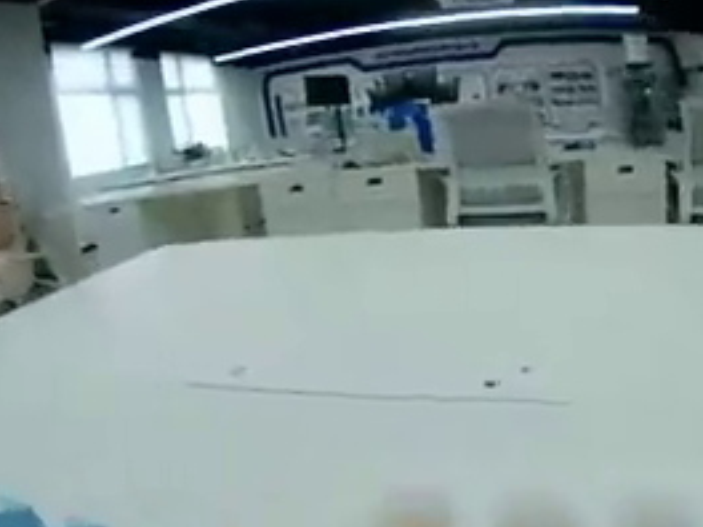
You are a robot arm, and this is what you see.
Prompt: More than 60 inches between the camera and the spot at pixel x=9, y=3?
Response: Yes.

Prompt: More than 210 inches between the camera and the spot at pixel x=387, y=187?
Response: No.

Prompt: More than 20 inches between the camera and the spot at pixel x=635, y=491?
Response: No.

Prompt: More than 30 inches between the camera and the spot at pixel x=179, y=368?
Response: No.

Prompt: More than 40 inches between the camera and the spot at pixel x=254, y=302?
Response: No.

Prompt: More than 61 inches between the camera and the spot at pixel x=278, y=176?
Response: Yes.

